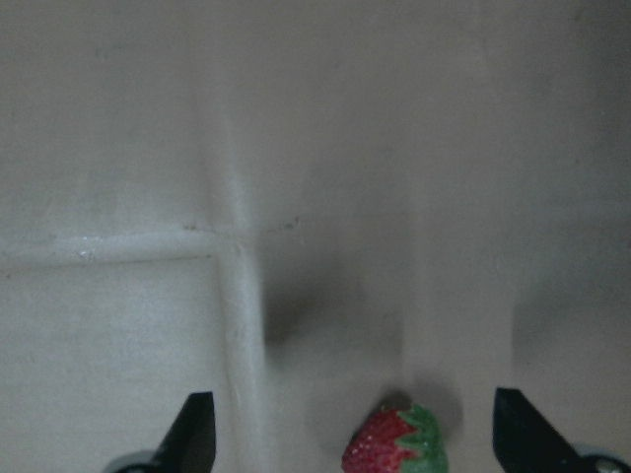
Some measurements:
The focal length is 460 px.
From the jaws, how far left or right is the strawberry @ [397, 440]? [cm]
Right 1.5 centimeters

